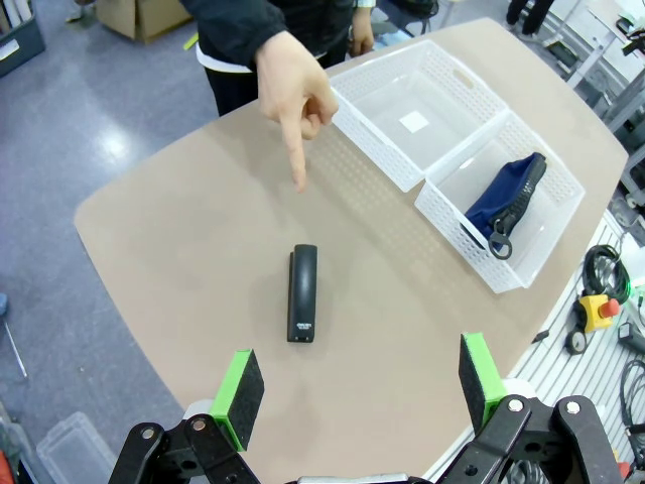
Give me the direct distance from the surface at column 406, row 132 to the stapler at column 303, row 292. (Unit: cm) Digits only. 36.1
When you look at this picture and think about how far things are from the camera, which would you say is nearer, the surface at column 406, row 132 or the stapler at column 303, row 292? stapler at column 303, row 292
Where along the depth axis is the surface at column 182, row 111, counting from the camera? (Unit: cm) Digits only. 166.9
depth from camera for the surface at column 589, row 44
(Unit: cm) Digits only. 242.6
camera to the surface at column 549, row 222 distance pls
(Unit: cm) Digits only. 58.3
